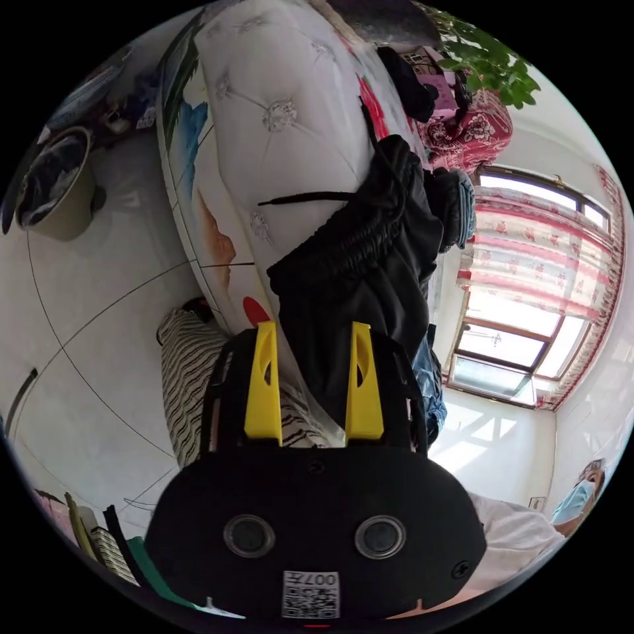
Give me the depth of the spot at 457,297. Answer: 2.048 meters
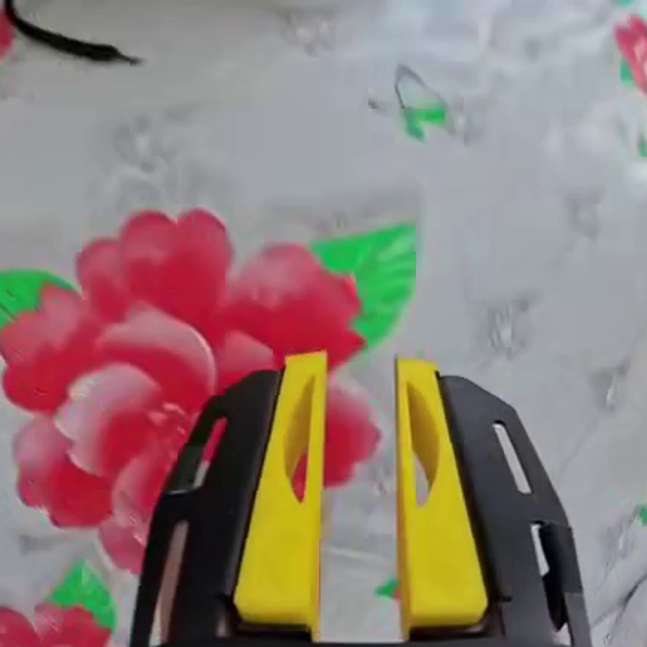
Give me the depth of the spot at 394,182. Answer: 0.252 meters
